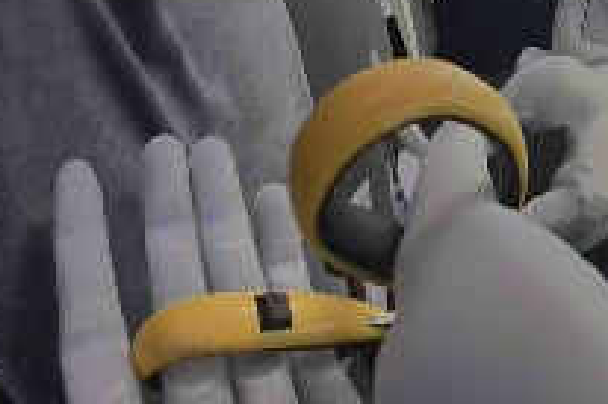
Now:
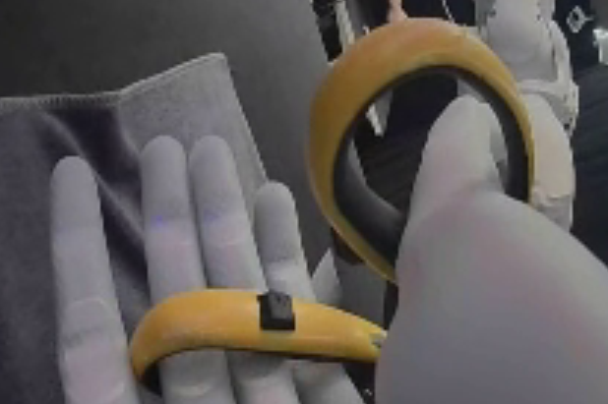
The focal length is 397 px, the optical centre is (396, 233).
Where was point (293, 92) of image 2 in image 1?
[342, 12]
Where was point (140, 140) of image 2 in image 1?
[179, 24]
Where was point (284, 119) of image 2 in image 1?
[332, 36]
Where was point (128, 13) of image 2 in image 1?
out of view
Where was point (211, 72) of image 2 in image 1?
out of view
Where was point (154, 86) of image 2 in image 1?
out of view
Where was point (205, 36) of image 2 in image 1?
out of view
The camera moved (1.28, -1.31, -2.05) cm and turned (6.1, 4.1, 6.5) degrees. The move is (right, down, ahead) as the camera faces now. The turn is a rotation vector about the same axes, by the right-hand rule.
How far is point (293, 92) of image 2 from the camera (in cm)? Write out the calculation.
Same point in image 1: (342, 12)
Lens distortion: too large to triangulate
Depth by eye ≈ 51.0 cm
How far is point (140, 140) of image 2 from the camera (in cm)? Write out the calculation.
Same point in image 1: (179, 24)
Lens distortion: too large to triangulate
Depth by eye ≈ 21.2 cm
